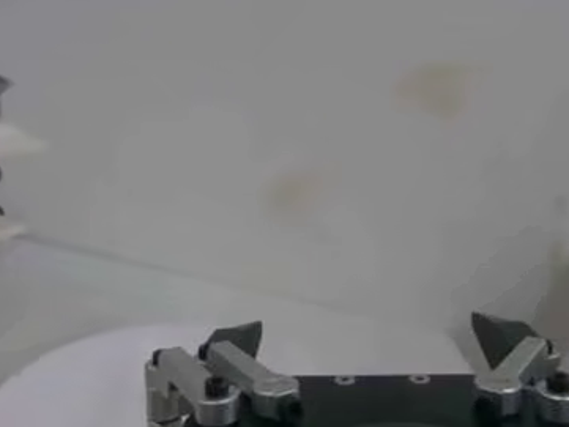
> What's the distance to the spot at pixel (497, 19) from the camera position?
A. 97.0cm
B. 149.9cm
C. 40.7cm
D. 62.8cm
D
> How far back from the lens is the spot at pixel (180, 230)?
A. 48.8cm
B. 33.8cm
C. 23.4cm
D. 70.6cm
D
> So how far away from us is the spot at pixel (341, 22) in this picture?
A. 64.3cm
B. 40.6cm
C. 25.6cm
A
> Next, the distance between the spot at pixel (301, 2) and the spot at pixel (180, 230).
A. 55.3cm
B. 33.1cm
B
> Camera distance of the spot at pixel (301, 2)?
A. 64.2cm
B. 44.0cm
A
